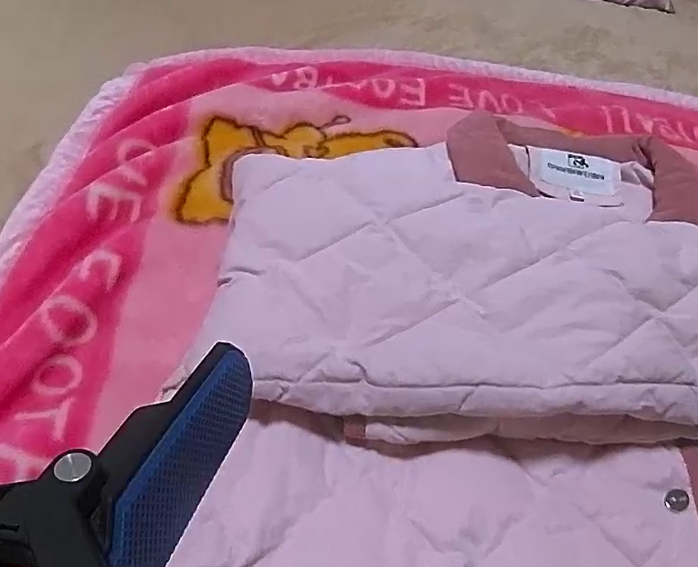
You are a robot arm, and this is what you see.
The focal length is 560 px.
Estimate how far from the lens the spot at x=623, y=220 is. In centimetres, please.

33.9 cm

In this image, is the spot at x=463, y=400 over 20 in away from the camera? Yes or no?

no

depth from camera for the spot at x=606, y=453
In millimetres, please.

275 mm

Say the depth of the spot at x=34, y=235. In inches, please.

15.9 in

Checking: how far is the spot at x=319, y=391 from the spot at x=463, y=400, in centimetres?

6.9 cm

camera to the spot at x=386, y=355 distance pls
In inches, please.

10.8 in

